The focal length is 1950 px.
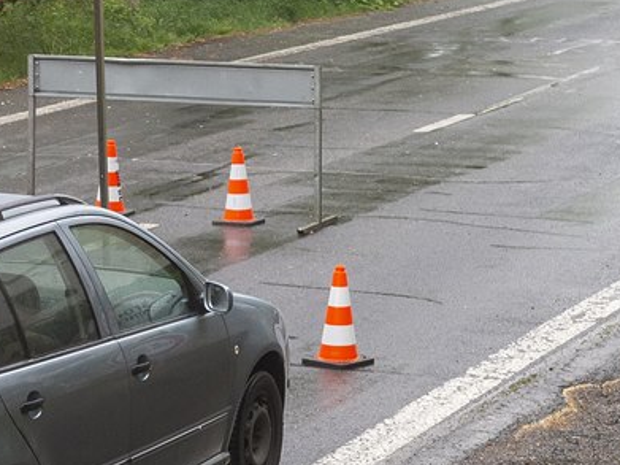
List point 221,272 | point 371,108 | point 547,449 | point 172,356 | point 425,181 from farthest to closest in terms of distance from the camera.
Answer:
point 371,108
point 425,181
point 221,272
point 547,449
point 172,356

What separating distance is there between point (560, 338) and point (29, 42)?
11941 mm

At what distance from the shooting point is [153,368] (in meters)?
7.24

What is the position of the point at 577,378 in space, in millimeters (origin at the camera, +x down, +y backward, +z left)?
(751, -10280, -1373)

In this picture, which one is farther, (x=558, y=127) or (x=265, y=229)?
(x=558, y=127)

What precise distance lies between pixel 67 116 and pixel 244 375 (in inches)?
433

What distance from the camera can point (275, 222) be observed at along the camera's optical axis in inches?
555

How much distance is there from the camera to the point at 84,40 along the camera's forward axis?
74.3ft

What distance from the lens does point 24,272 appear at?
672 centimetres

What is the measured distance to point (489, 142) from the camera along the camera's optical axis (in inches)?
697

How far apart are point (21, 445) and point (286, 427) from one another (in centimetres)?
312

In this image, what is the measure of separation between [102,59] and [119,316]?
507cm

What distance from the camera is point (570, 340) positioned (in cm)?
1107

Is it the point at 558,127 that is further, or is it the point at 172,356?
the point at 558,127

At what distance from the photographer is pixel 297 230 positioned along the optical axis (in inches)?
546

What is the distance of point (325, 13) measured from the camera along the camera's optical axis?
2722 centimetres

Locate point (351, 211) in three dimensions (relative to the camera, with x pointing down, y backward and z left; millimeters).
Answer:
(-153, -14568, -302)

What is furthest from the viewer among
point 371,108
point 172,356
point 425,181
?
point 371,108

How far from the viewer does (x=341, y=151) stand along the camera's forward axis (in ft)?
56.4

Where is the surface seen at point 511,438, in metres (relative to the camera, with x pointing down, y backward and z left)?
(0.95, -9.16, -0.92)

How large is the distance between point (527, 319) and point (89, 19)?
12.8 metres

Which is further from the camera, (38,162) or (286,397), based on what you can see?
(38,162)

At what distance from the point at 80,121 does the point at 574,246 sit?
20.8 feet
